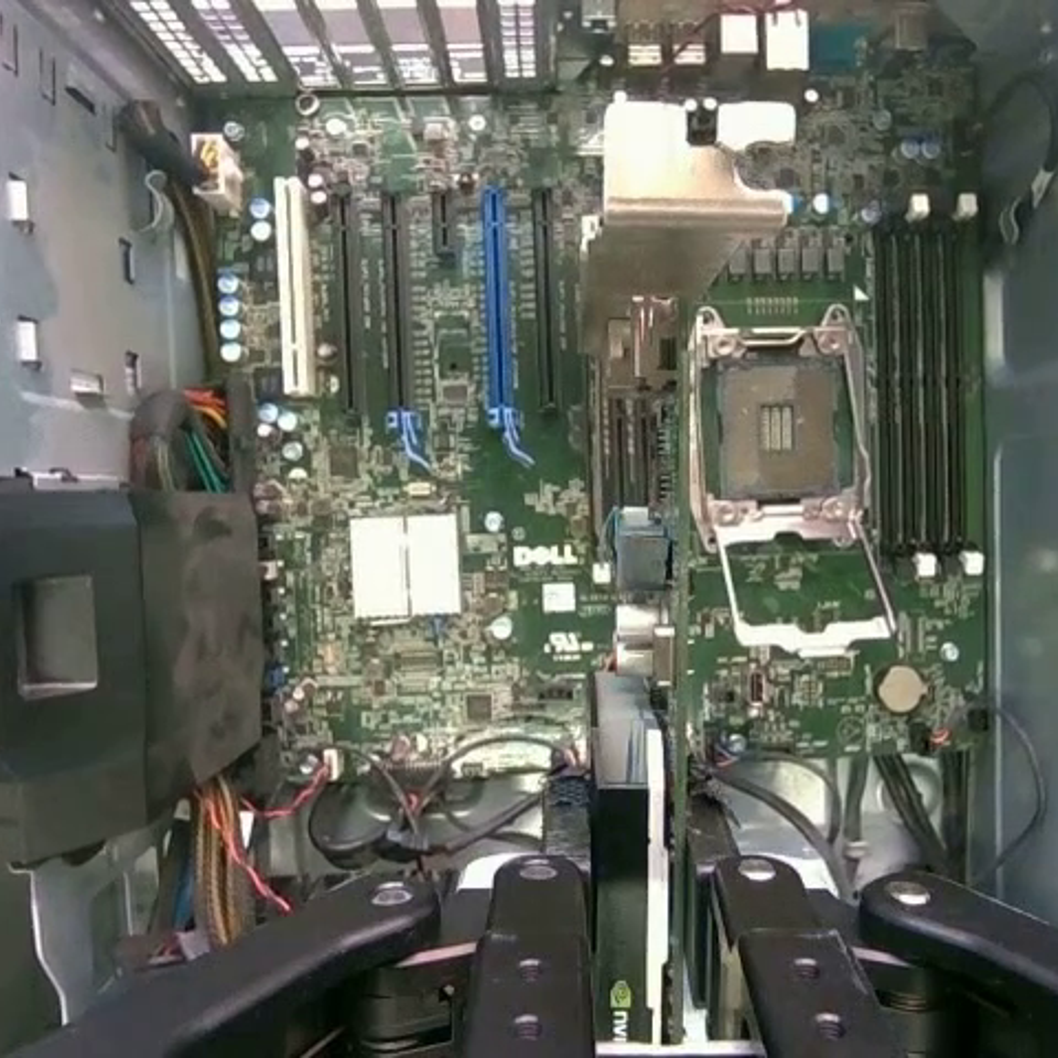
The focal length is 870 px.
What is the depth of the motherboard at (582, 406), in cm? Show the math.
Real size ~ 30.4 cm
Edges: (254, 420), (979, 391)
Apparent size = sqrt((979 - 254)**2 + (420 - 391)**2) = 726 px
Depth = focal length * real size / apparent size = 870 * 30.4 / 726 = 36.4 cm
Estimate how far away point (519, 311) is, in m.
0.360
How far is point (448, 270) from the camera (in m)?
0.360
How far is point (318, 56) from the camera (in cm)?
32.4
